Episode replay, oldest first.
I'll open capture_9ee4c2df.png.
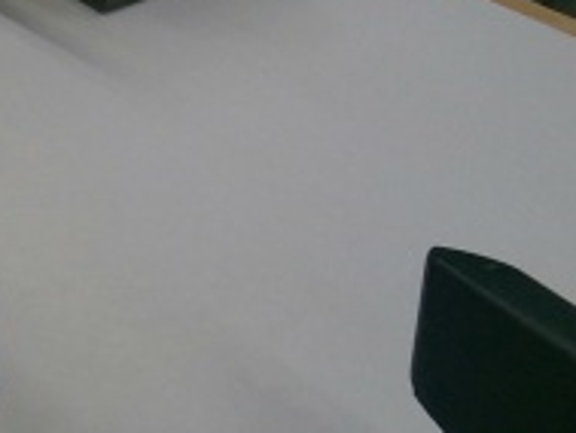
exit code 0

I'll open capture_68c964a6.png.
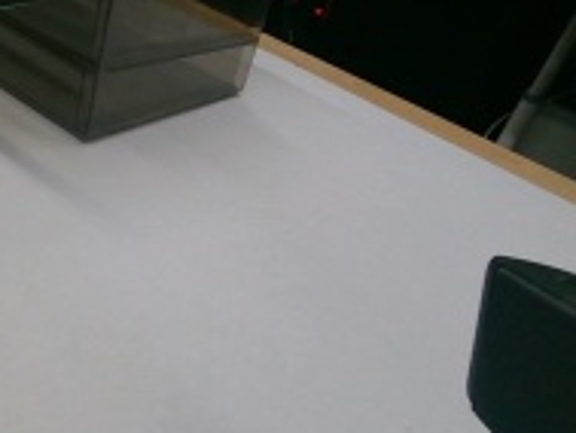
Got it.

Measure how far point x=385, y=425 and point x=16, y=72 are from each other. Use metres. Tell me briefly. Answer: It's about 0.231 m.
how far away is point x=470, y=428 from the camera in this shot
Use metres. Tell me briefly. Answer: Estimated at 0.228 m.
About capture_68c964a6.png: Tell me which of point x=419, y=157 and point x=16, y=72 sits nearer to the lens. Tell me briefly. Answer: Point x=16, y=72.
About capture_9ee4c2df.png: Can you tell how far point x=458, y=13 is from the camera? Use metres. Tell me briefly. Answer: Close to 0.399 m.
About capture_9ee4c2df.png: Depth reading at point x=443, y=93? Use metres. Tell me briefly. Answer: 0.317 m from the camera.
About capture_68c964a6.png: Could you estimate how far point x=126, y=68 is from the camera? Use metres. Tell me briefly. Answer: About 0.299 m.
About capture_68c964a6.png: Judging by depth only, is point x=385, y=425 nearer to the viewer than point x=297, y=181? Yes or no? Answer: Yes
